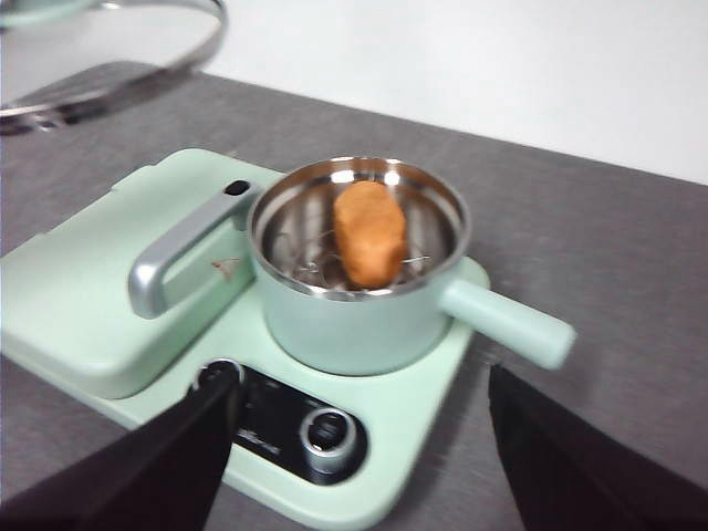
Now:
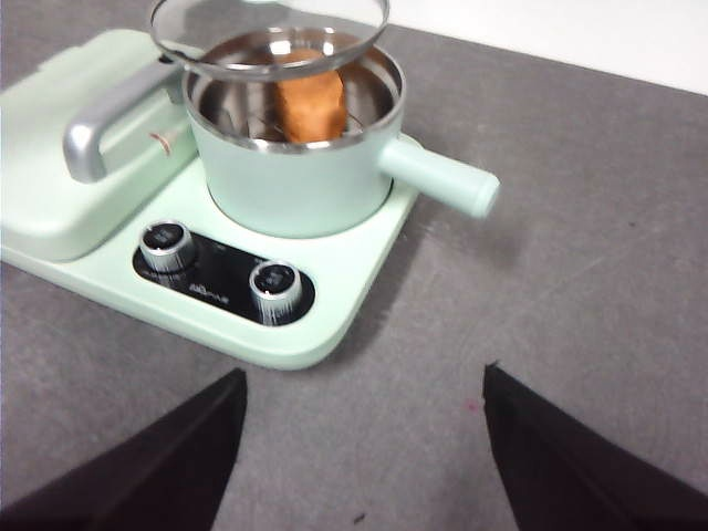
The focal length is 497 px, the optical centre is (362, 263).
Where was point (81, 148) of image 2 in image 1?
[144, 286]
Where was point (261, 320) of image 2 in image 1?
[313, 478]
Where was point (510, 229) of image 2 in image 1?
[580, 359]
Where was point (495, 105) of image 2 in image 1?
[555, 215]
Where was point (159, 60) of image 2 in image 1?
[226, 191]
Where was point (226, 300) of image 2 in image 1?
[276, 450]
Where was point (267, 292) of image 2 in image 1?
[319, 448]
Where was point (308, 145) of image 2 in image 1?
[369, 292]
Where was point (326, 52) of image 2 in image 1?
[390, 183]
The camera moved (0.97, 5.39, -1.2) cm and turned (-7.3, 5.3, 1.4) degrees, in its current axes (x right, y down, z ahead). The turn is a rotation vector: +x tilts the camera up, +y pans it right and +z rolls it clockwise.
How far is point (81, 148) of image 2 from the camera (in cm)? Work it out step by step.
Match in image 1: (144, 286)
Lens distortion: small
With the camera's turn undone = (144, 286) rotated by (7.3, -5.3, -1.4) degrees = (86, 228)
Shift in y = 228 − 148 = 80 px
Pixels from centre = 228 − 263 = -35 px
Depth = (focal length × move down − pixels from centre × move ahead) / shift = (497 × 5.39 − (-35) × (-1.2)) / 80 = (2678.83 − 42) / 80 = 2636.83 / 80 = 33.0 cm
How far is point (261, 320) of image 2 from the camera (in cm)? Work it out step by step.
Match in image 1: (313, 478)
Lens distortion: small
With the camera's turn undone = (313, 478) rotated by (7.3, -5.3, -1.4) degrees = (274, 410)
Shift in y = 410 − 320 = 90 px
Pixels from centre = 410 − 263 = 147 px
Depth = (focal length × move down − pixels from centre × move ahead) / shift = (497 × 5.39 − 147 × (-1.2)) / 90 = (2678.83 − (-176.4)) / 90 = 2855.23 / 90 = 31.7 cm
